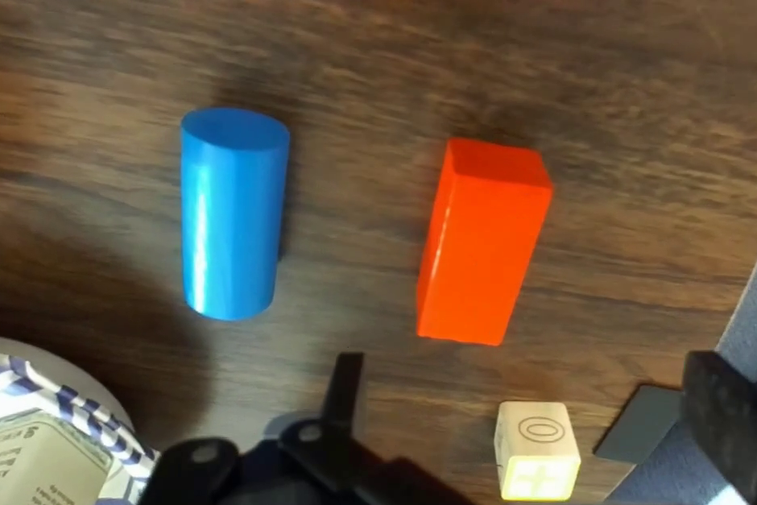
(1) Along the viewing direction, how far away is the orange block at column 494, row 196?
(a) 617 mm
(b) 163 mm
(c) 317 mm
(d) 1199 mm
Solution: (b) 163 mm
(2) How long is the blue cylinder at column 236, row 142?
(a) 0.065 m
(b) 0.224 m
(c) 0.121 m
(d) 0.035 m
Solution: (a) 0.065 m
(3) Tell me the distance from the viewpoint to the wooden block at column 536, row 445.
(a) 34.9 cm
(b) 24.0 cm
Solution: (b) 24.0 cm
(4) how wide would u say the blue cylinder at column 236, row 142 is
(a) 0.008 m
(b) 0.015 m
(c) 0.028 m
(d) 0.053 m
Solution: (c) 0.028 m
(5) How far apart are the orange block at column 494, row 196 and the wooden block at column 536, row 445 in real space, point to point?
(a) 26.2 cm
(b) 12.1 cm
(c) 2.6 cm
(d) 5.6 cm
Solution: (b) 12.1 cm
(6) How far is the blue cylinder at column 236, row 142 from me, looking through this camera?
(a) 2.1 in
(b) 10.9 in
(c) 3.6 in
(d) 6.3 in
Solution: (d) 6.3 in
